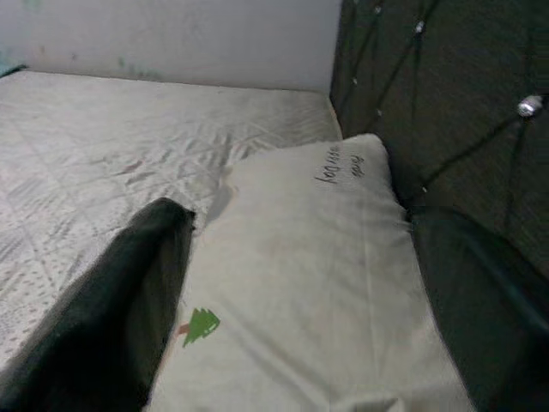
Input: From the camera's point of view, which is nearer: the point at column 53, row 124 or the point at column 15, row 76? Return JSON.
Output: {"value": "point at column 53, row 124"}
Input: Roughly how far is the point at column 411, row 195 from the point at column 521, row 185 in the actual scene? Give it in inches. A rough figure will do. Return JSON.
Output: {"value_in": 9}
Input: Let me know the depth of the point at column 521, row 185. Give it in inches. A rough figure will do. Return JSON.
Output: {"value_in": 11}
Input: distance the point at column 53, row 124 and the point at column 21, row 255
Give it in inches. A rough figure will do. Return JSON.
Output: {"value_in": 22}
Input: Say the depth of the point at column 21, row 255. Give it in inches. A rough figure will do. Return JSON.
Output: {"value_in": 22}
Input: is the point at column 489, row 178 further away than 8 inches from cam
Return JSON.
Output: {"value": true}
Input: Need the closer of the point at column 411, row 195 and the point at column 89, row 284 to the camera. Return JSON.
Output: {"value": "point at column 89, row 284"}
